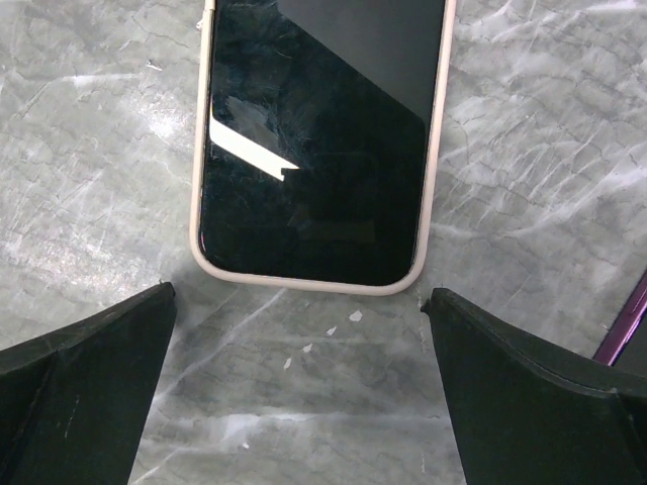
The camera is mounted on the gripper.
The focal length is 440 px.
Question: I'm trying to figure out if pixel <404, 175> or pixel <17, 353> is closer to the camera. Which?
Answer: Pixel <17, 353>

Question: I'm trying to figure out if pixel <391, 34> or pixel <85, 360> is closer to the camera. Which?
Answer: Pixel <85, 360>

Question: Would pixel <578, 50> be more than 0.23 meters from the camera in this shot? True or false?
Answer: False

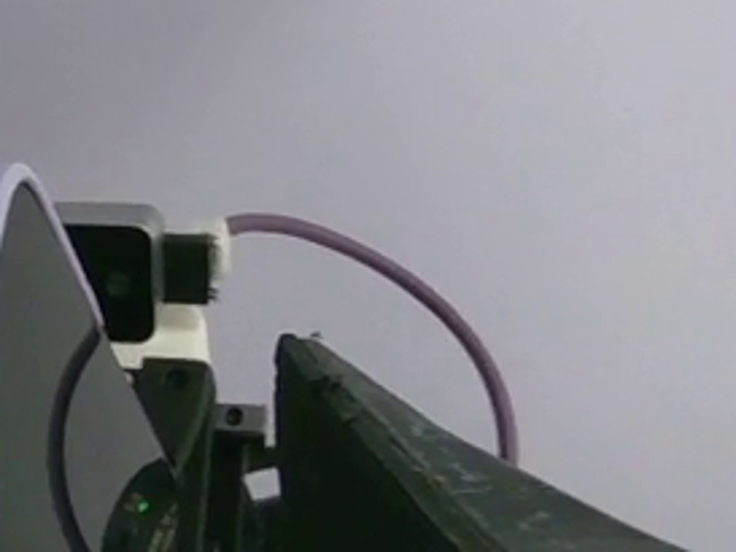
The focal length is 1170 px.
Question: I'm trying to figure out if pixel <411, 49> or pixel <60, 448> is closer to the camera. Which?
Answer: Pixel <60, 448>

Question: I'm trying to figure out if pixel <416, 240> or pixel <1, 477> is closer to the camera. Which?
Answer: Pixel <1, 477>

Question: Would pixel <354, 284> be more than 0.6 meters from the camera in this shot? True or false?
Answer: True

